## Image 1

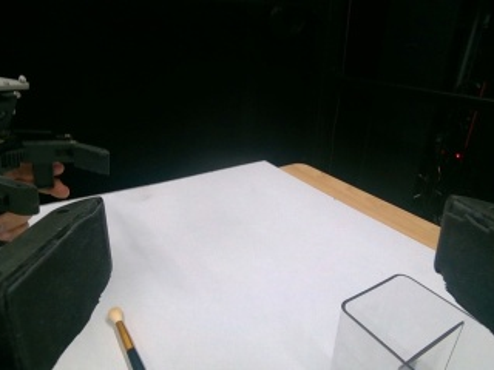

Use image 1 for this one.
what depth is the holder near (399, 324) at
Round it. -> around 23 cm
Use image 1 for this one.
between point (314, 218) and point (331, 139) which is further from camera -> point (331, 139)
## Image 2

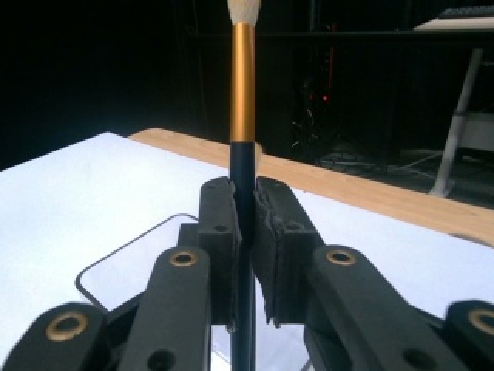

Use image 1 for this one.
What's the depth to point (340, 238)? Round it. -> around 45 cm
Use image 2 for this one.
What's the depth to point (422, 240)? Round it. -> around 30 cm
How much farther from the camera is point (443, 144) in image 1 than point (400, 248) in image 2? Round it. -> 146 cm
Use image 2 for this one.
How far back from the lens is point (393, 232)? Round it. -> around 31 cm
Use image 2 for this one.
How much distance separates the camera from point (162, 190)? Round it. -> around 40 cm
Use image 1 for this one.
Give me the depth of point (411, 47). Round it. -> around 137 cm
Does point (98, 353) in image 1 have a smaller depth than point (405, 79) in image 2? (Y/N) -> Y
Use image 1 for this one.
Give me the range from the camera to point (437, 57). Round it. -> around 132 cm
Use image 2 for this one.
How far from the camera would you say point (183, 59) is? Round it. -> around 135 cm
